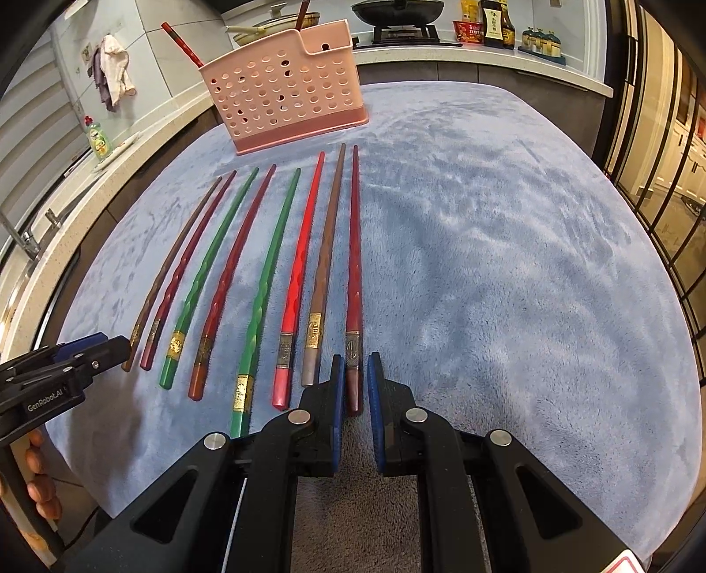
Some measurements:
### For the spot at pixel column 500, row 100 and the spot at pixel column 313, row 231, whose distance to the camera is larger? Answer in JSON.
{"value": "spot at pixel column 500, row 100"}

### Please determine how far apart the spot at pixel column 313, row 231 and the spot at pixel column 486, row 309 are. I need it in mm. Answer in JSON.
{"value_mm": 124}

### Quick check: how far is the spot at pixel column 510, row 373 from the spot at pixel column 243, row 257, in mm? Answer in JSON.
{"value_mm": 182}

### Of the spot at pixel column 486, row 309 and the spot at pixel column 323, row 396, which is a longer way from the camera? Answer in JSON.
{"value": "spot at pixel column 486, row 309"}

